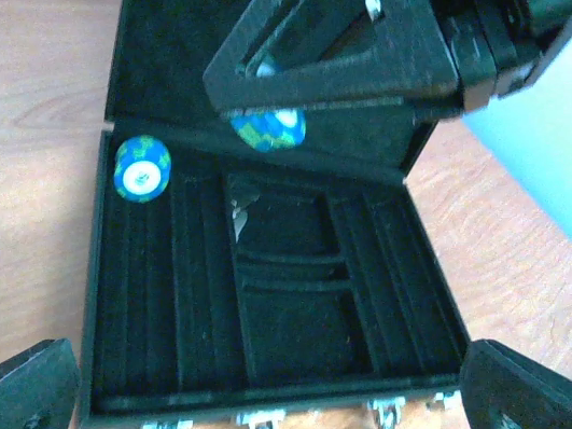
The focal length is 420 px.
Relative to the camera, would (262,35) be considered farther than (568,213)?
No

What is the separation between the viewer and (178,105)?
1.070 ft

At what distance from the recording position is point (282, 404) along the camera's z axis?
0.819ft

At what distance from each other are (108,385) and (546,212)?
68.3cm

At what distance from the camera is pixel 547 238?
1.904 ft

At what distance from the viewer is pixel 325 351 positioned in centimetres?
31.4

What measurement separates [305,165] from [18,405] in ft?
1.090

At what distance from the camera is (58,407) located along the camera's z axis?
0.284 ft

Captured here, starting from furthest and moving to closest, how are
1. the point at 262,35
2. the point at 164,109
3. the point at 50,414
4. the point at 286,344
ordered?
1. the point at 164,109
2. the point at 286,344
3. the point at 262,35
4. the point at 50,414

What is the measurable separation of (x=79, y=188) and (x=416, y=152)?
305 mm

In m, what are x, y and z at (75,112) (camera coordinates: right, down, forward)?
(-0.177, -0.086, 0.345)

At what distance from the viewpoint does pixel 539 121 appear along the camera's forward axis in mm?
650

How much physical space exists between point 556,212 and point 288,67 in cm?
65.2

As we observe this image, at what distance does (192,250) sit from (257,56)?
200 millimetres

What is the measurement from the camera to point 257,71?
14.3 centimetres

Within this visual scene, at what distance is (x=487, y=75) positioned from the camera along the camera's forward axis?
0.105 meters

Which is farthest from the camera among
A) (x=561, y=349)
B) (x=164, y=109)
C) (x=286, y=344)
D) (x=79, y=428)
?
(x=561, y=349)

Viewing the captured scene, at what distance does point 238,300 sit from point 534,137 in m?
0.582

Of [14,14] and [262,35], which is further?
[14,14]

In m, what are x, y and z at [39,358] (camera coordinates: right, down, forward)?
(-0.048, 0.028, 0.080)

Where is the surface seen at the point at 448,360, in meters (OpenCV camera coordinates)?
(0.129, 0.116, 0.338)

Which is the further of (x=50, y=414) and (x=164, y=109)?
(x=164, y=109)

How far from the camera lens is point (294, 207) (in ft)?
1.277
